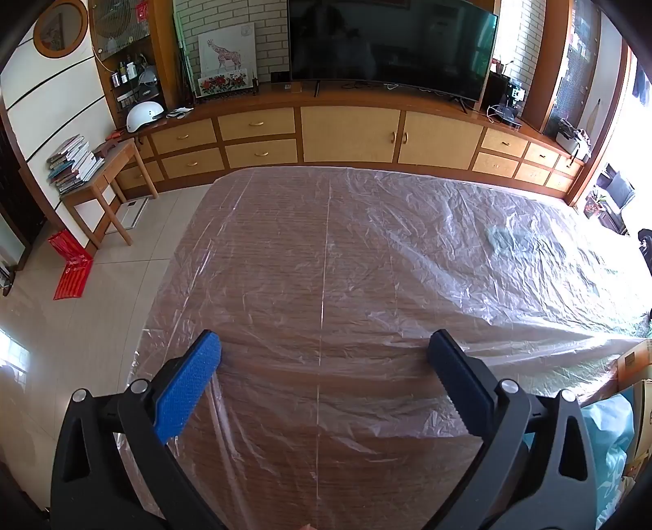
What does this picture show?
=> It shows a room with a large surface covered in clear plastic sheeting, a long wooden cabinet with a television on top, and two black gripper jaws in the foreground.
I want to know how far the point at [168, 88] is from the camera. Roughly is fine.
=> 107 cm or so.
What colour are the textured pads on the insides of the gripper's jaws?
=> Blue
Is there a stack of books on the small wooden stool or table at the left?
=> Yes, a stack of books is sitting on it.
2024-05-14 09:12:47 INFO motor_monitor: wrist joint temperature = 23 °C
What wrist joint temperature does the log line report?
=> The log line reports a wrist joint temperature of 23 °C.
